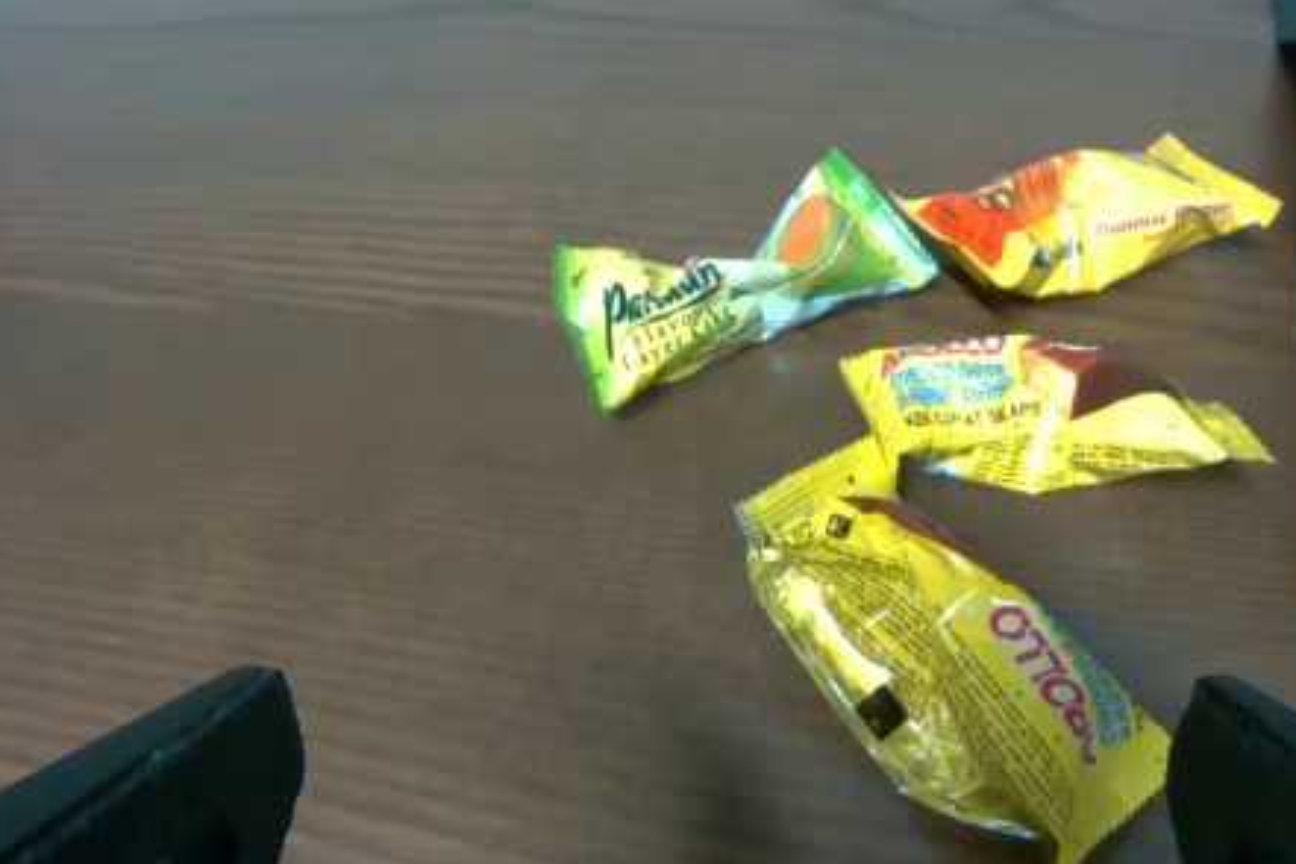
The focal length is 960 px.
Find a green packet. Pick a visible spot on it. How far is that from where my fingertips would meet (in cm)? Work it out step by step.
Where the fingertips would meet: at (717, 724), depth ~ 9.5 cm
Green packet: at (656, 315), depth ~ 29.3 cm
Ahead = object depth - fingertip depth = 29.3 - 9.5 = 19.8 cm
Right of the fingertips ~ -2.0 cm
Down from the fingertips ~ -5.5 cm
Straight-line distance = sqrt(ahead**2 + right**2 + down**2) = sqrt(19.8**2 + (-2.0)**2 + (-5.5)**2) = 20.6 cm
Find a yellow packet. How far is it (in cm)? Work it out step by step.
Location: (1003, 727)
Edges: (765, 492), (1106, 833)
Size in the image = sqrt((1106 - 765)**2 + (833 - 492)**2) = 482 px
Physical size ~ 10.4 cm
Distance from the camera = focal length * physical size / size in the image = 960 * 10.4 / 482 = 20.7 cm
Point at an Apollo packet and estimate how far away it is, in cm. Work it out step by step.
Location: (1030, 415)
Edges: (1049, 343), (1064, 486)
Size in the image = sqrt((1064 - 1049)**2 + (486 - 343)**2) = 144 px
Physical size ~ 4.1 cm
Distance from the camera = focal length * physical size / size in the image = 960 * 4.1 / 144 = 27.3 cm
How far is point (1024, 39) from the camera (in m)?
0.45
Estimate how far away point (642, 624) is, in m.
0.25
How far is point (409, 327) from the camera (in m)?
0.34
